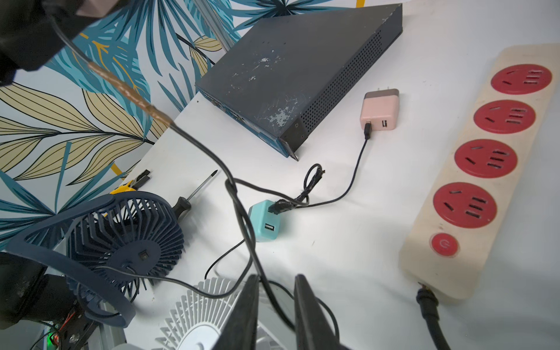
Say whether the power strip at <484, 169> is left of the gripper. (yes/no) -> no
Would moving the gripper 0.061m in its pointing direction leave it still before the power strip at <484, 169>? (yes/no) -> yes
